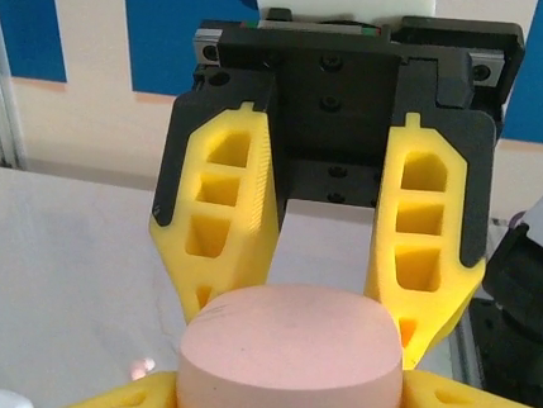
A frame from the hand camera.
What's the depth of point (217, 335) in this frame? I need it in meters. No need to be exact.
0.08 meters.
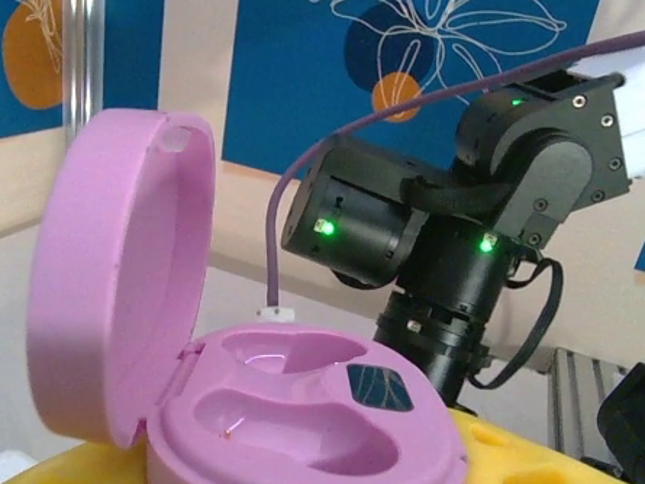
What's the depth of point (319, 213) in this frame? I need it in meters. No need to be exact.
0.29 meters.
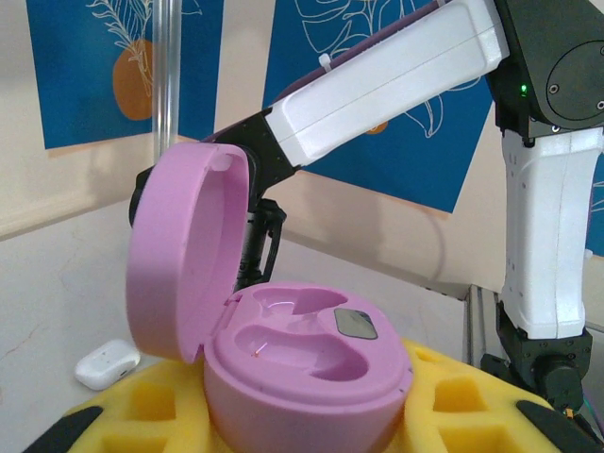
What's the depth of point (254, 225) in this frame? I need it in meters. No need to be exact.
0.34 meters.
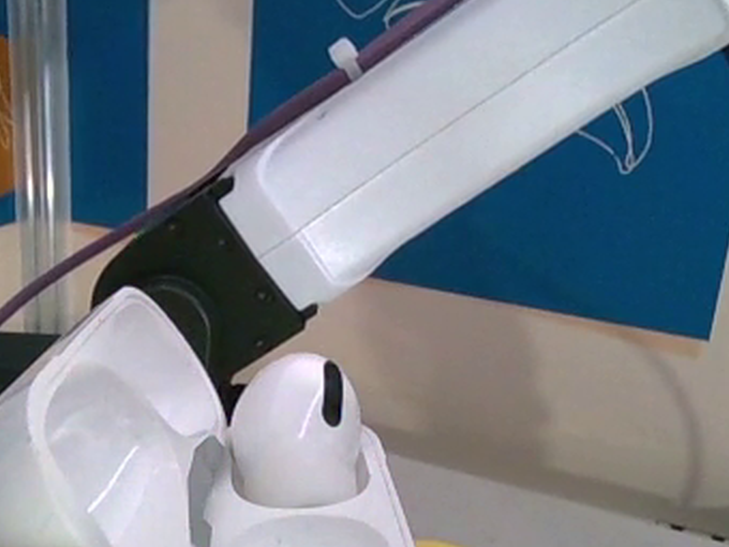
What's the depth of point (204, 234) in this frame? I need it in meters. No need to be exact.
0.28 meters.
